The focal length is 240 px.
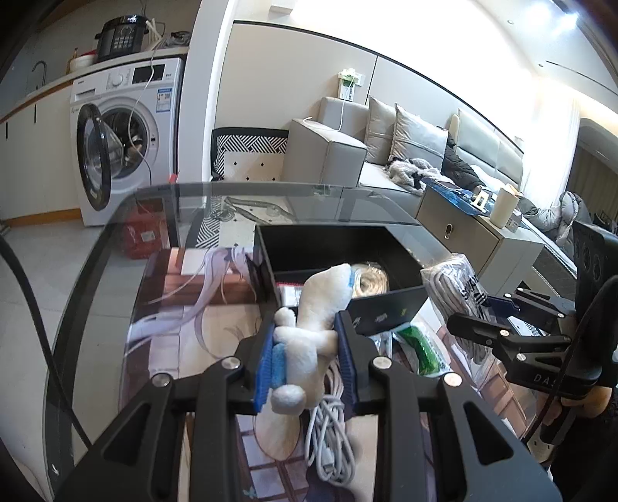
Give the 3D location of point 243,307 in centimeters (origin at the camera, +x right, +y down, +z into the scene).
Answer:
(-7.1, 5.7, 25.3)

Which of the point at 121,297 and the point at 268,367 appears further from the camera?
the point at 121,297

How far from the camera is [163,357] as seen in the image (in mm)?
180

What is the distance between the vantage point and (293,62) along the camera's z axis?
1169mm

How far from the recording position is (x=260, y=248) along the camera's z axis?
22.7cm

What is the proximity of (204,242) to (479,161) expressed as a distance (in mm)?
2545

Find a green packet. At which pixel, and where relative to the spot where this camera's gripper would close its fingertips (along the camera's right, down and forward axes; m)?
(419, 348), offset (0.123, 0.065, 0.095)

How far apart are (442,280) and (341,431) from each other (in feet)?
0.464

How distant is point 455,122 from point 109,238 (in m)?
2.403

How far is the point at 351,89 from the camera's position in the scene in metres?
1.326

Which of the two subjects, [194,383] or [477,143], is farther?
[477,143]

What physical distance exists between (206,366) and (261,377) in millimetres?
147

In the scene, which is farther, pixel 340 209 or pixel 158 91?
pixel 158 91

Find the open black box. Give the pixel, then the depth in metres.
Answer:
(340,246), 0.307 metres

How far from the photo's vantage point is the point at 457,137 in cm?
161.1

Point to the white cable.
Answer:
[328, 436]

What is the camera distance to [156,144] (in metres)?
0.825

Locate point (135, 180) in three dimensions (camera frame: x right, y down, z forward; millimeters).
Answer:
(-812, -359, 865)

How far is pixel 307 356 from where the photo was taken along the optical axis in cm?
9.5

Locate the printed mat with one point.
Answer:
(185, 321)

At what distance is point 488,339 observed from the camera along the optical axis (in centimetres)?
12.6
